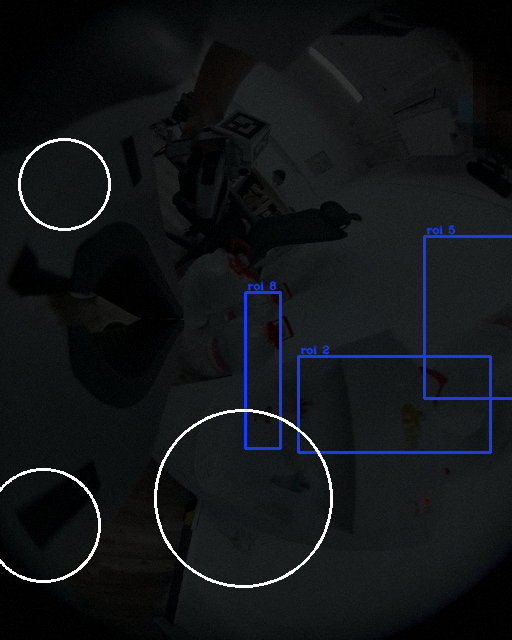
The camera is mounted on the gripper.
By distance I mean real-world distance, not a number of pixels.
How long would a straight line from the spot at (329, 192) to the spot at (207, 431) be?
roughly 425.0cm

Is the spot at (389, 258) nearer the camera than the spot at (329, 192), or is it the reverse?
the spot at (389, 258)

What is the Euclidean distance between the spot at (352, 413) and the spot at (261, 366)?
roughly 52.2cm

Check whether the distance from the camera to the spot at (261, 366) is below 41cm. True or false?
false

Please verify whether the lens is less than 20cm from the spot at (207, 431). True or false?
false

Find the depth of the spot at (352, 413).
roughly 15.5cm

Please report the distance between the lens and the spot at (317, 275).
roughly 92.2cm

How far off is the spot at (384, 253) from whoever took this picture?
roughly 65.6cm

